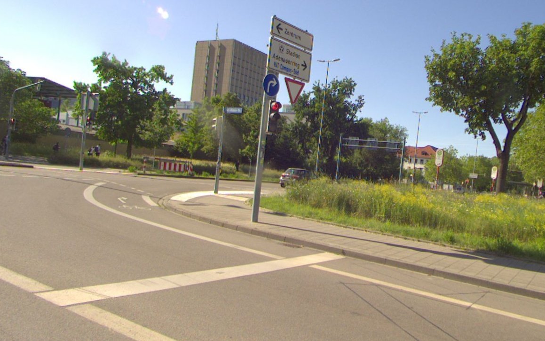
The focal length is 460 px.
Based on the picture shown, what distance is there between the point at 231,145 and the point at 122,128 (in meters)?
20.4

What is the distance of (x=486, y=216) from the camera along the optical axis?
12.9 metres

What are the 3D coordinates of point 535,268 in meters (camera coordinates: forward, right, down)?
(9.41, 5.64, 2.03)

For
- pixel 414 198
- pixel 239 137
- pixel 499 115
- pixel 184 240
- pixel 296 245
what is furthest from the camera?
pixel 239 137

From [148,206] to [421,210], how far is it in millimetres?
8334

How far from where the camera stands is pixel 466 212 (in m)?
14.4

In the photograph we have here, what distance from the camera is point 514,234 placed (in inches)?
468

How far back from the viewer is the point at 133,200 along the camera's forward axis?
15.7 m

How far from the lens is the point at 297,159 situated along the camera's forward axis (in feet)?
257

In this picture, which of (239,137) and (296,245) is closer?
(296,245)

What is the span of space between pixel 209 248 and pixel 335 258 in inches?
97.9

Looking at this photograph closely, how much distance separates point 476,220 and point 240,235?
6.70 meters

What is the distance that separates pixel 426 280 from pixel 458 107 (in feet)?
61.2

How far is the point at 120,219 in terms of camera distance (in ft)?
36.9

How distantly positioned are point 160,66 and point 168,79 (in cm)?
161

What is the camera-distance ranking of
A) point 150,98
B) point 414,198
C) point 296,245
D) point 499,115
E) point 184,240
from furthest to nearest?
point 150,98
point 499,115
point 414,198
point 296,245
point 184,240

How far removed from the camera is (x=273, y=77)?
12382 mm

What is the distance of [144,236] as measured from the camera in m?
9.32

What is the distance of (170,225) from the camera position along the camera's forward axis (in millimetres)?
11294

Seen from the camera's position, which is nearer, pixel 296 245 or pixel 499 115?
pixel 296 245

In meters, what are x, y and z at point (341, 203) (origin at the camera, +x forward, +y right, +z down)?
(15.26, 2.30, 1.05)

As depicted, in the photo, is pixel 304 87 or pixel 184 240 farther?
pixel 304 87

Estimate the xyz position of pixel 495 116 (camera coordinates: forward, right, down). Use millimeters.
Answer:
(23915, 11978, -2781)
